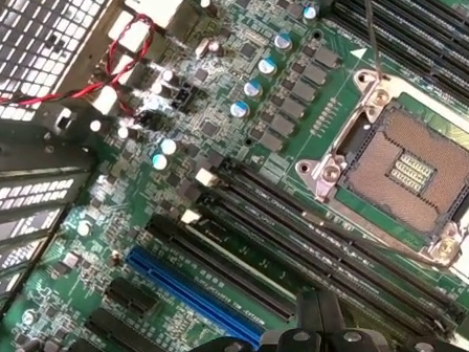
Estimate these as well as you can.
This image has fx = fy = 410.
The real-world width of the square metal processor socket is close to 58 millimeters.
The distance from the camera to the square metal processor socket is 213 millimeters.
